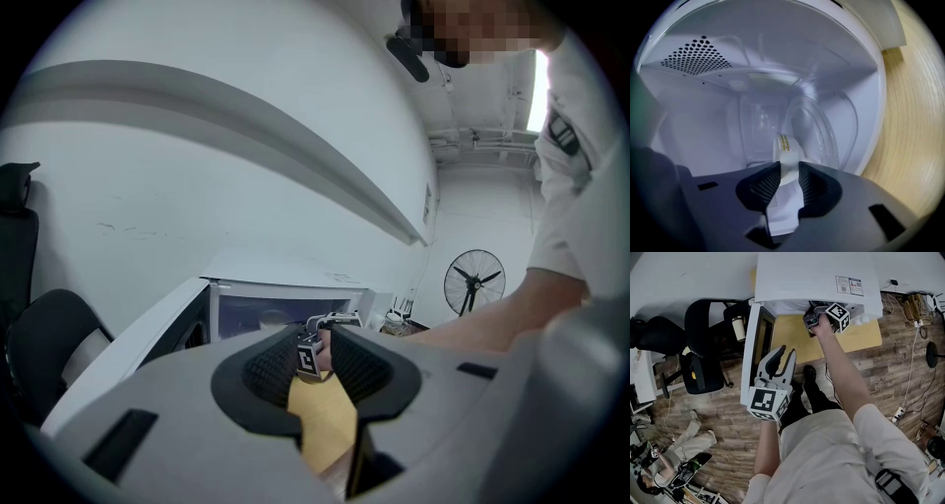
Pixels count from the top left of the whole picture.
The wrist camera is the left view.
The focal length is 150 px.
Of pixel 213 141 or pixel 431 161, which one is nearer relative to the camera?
pixel 213 141

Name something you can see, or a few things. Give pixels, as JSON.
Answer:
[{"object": "pedestal fan", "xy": [473, 280]}]

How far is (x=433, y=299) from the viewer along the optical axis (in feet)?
6.954

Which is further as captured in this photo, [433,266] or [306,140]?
[433,266]

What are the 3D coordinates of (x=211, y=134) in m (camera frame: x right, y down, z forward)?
(-0.401, -0.454, 0.412)

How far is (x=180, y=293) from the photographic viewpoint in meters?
0.136

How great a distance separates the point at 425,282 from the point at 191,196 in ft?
10.309

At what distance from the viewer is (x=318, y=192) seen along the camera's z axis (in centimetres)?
80.0

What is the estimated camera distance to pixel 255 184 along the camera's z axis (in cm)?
57.3

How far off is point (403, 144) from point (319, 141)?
114.2 cm

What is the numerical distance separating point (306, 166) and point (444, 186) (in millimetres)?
3123

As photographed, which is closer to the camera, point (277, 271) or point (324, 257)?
point (277, 271)

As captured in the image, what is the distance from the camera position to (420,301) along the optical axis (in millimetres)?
2265

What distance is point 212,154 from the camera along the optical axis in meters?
0.437

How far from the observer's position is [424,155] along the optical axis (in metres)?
1.622

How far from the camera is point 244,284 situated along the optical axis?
0.758 ft

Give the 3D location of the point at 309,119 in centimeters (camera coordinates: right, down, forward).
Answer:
(-2.7, -53.3, 48.1)

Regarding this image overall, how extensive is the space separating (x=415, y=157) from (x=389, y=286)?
1621 millimetres
